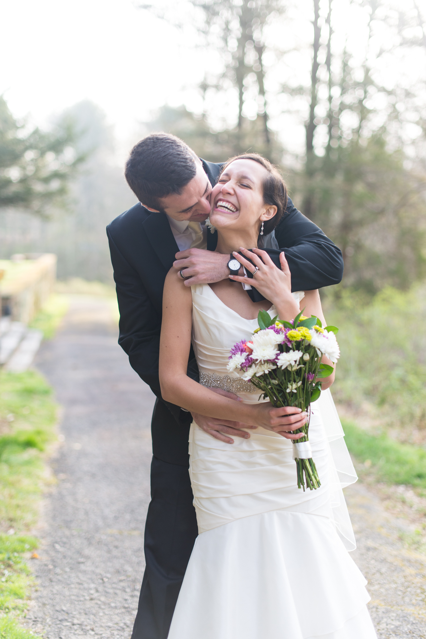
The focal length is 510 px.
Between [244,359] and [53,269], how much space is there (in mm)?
20180

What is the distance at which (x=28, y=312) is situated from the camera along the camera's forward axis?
1273 centimetres

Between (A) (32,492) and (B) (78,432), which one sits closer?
(A) (32,492)

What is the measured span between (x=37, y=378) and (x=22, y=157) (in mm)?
3598

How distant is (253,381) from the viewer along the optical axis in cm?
182

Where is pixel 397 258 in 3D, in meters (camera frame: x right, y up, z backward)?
(4.08, 1.34, -11.26)

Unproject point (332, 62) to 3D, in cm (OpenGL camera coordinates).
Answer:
(247, 529, -1052)

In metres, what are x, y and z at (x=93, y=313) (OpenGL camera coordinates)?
(-3.83, 0.19, -16.38)

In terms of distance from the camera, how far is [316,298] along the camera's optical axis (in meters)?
2.21

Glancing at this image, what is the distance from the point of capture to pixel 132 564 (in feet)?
11.3

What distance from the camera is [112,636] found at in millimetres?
2721

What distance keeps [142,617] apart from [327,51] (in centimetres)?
1065

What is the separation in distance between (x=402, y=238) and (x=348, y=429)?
662 cm

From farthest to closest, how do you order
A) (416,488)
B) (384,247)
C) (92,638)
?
(384,247) > (416,488) > (92,638)

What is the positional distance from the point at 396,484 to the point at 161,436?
310 centimetres

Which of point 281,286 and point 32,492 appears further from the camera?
point 32,492

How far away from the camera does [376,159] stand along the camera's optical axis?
34.2ft

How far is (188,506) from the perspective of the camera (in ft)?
7.95

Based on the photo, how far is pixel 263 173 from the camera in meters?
2.18

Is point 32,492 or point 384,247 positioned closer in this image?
point 32,492

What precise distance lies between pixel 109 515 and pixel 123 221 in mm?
2702

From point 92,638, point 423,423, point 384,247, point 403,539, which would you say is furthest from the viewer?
point 384,247

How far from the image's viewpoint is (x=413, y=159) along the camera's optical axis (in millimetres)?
10719
